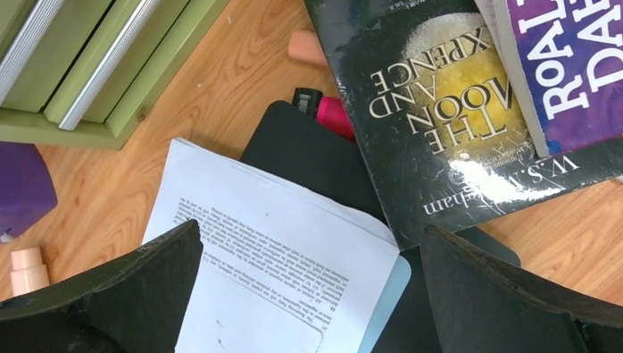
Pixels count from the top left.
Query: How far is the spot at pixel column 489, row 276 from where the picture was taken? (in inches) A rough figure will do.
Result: 4in
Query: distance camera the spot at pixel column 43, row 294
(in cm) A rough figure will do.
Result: 8cm
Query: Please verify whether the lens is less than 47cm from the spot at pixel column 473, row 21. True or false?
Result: True
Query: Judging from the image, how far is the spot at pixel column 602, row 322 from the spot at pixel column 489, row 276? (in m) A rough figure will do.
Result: 0.03m
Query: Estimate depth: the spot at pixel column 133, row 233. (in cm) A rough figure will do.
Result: 38cm
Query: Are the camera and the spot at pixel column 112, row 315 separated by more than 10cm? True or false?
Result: False
